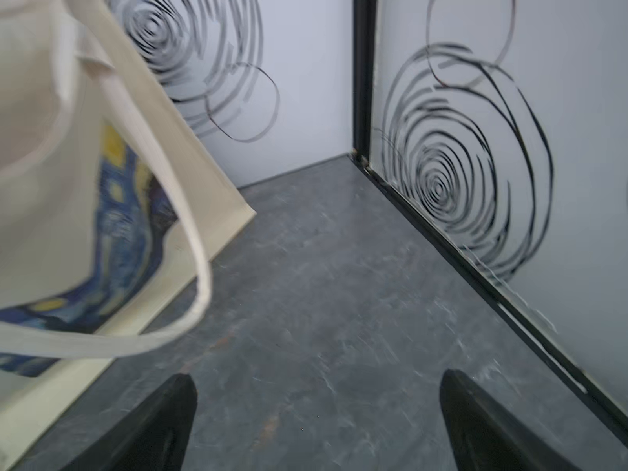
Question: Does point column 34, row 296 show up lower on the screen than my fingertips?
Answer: No.

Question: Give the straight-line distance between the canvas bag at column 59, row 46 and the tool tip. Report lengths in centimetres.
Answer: Something like 24.7 cm.

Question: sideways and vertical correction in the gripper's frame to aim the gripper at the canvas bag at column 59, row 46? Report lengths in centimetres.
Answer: Move the gripper 16.9 cm to the left and 11.4 cm up.

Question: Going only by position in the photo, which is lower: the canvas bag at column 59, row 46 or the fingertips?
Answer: In the photo, the fingertips appear lower than the canvas bag at column 59, row 46.

